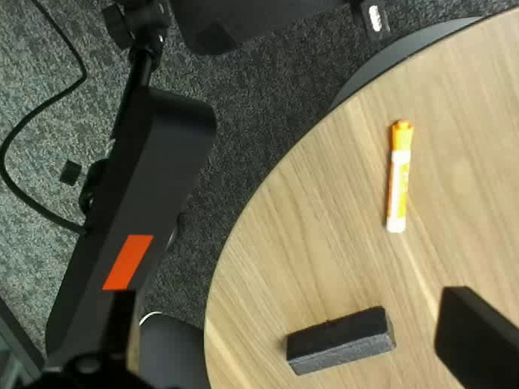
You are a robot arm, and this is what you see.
What is the true length of the duster, not its size in pixels? Reply in plain English.
Taking its longest dimension, the duster measures about 135 mm.

width of the duster? Reply in plain English.
A grasp on the duster requires a jaw opening of about 55 mm.

What distance is the duster from the camera at? Reply in plain English.
The depth of the duster is 667 mm.

